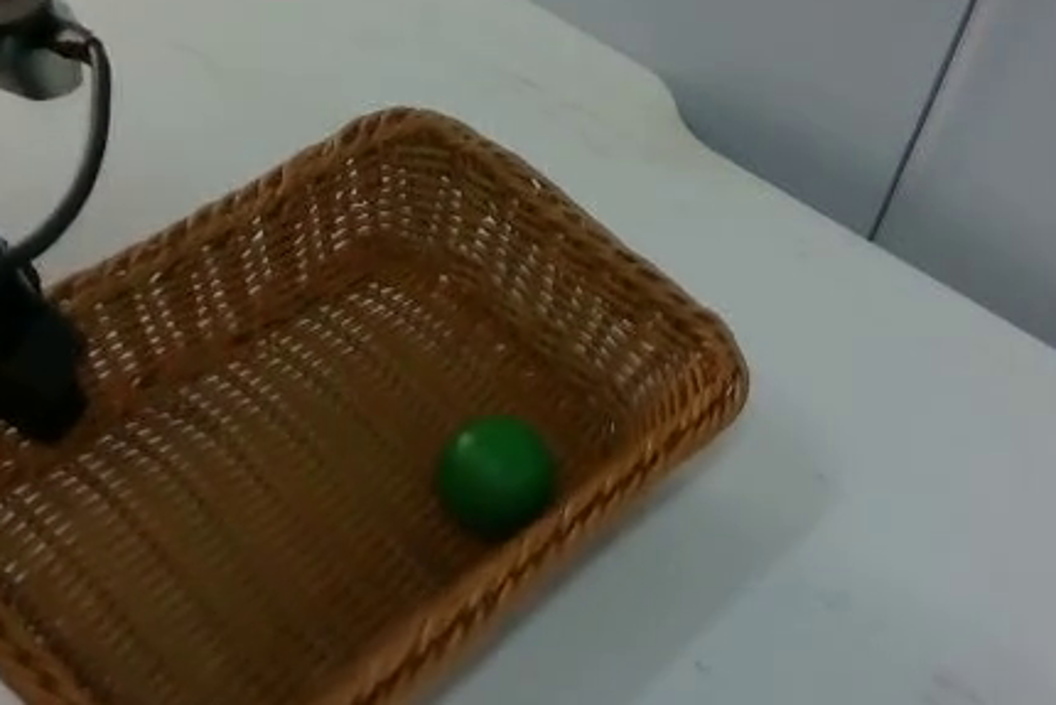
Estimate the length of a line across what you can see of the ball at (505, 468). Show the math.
Actual size ≈ 4.5 cm
Endpoints: (450, 514), (543, 437)
Size in the image = sqrt((543 - 450)^2 + (514 - 437)^2) = 121 px
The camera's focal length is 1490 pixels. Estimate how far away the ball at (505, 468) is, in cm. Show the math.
Depth = focal length * actual size / size in the image = 1490 * 4.5 / 121 = 55.4 cm
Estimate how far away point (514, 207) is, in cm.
62.0
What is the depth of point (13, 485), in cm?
56.8
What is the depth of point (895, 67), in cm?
70.1
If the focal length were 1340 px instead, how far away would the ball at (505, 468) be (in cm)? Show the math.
Depth = focal length * actual size / size in the image = 1340 * 4.5 / 121 = 49.8 cm
